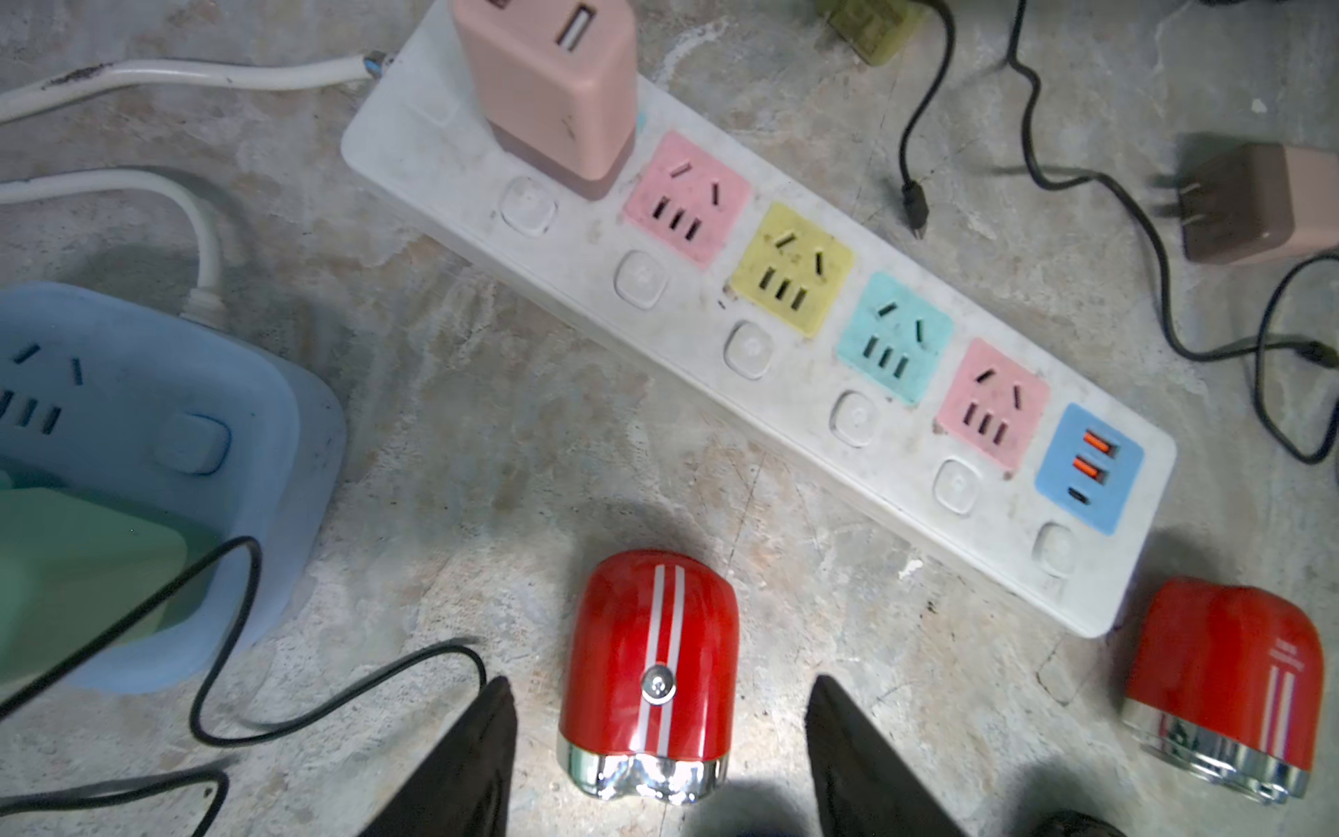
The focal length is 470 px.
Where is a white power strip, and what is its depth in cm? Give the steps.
Position in the image: (724, 405)
Edge pixels: (393, 64), (1144, 543)
Apparent size = sqrt((1144 - 393)^2 + (543 - 64)^2) = 891 px
Actual size ≈ 29.8 cm
Depth = focal length * actual size / apparent size = 470 * 29.8 / 891 = 15.7 cm
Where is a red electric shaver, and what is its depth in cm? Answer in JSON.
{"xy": [653, 673], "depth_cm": 14.4}
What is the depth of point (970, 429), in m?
0.164
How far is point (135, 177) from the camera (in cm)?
16.3
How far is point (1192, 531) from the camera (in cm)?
20.3
